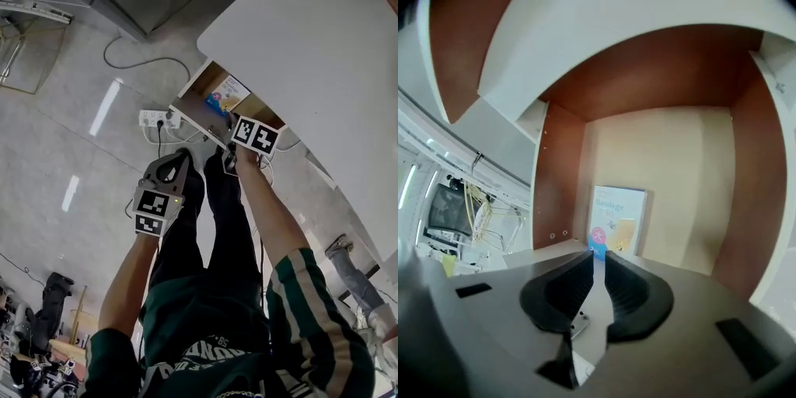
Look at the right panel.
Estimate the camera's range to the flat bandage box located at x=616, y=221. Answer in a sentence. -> I'd estimate 17.7 cm.
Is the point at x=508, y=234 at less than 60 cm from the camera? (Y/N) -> N
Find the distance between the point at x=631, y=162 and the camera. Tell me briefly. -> About 17.9 cm from the camera.
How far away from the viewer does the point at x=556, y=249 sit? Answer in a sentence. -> It's about 20.9 cm away.
